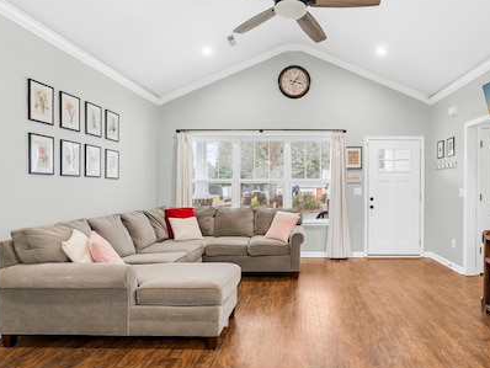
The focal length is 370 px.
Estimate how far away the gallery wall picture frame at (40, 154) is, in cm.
329.9
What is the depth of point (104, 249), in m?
2.943
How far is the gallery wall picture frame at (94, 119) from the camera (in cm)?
415.8
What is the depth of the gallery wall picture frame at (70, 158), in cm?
374.0
